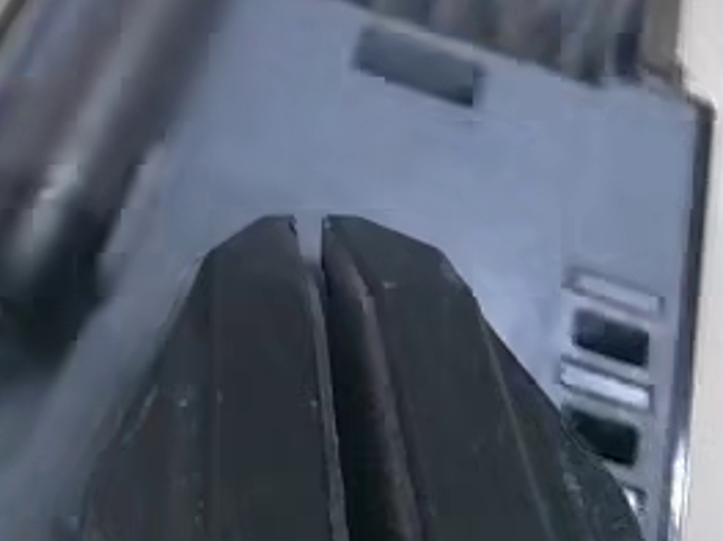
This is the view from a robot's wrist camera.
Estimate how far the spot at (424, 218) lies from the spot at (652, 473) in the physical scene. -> 3.2 cm.
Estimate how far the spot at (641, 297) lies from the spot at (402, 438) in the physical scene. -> 5.7 cm.
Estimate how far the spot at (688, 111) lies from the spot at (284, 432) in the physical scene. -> 8.2 cm.
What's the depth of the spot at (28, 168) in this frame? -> 9.8 cm.
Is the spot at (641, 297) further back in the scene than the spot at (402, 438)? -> Yes.
